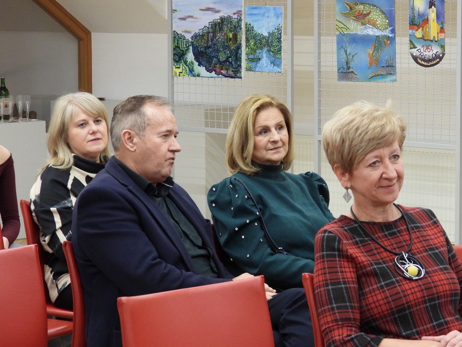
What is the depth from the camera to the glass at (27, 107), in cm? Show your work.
Opposite edges: (28, 94), (26, 120)
True size across the line of sight ~ 17.3 cm
Size in pixels = sqrt((28 - 26)**2 + (120 - 94)**2) = 26 px
Focal length ~ 1450 px
Depth = focal length * true size / size in pixels = 1450 * 17.3 / 26 = 964.8 cm
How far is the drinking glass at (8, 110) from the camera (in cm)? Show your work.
Opposite edges: (10, 96), (8, 121)
True size across the line of sight ~ 17.4 cm
Size in pixels = sqrt((10 - 8)**2 + (121 - 96)**2) = 25 px
Depth = focal length * true size / size in pixels = 1450 * 17.4 / 25 = 1009.2 cm
